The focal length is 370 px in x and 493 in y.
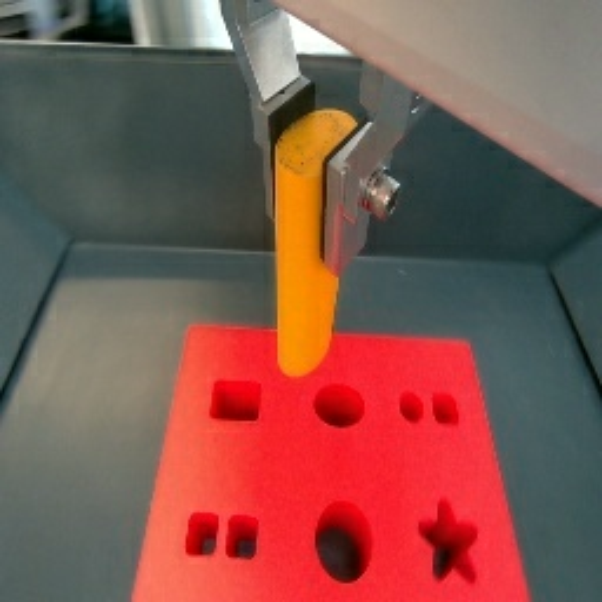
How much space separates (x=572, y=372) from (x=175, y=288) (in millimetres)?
393

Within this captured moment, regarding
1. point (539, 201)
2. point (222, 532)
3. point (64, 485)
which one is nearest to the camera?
point (222, 532)

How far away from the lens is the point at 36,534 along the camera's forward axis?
26.4 centimetres

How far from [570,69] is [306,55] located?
30.7 centimetres

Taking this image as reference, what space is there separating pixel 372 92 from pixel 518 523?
0.944ft

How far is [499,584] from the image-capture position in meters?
0.215

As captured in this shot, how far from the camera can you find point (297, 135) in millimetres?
126

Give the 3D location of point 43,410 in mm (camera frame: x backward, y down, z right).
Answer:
(-309, 70, -213)

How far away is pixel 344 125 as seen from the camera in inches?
5.05

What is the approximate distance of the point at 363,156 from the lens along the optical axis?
108mm

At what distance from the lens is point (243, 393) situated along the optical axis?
0.283 meters

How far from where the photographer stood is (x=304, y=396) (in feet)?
0.886

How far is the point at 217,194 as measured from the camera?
37.6cm

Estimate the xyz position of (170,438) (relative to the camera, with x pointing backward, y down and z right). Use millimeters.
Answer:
(-251, 71, -85)

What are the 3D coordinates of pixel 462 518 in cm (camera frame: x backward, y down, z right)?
(-23.2, 10.4, 10.7)

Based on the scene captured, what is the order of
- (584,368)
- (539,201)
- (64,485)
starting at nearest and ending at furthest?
1. (64,485)
2. (584,368)
3. (539,201)

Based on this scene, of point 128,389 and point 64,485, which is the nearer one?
point 64,485

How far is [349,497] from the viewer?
236 mm

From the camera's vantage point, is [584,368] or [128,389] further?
[584,368]

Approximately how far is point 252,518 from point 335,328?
168 mm

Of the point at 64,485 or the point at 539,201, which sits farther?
the point at 539,201

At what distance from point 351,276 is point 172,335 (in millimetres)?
188

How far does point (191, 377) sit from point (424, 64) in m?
0.244
